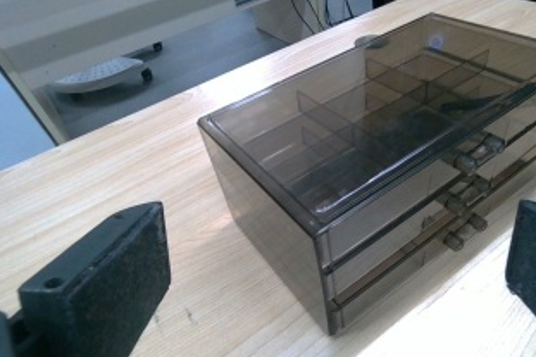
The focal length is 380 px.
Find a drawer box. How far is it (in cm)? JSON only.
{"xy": [371, 156], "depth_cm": 20.2}
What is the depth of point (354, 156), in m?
0.20
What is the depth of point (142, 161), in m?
0.39
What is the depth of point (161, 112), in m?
0.46
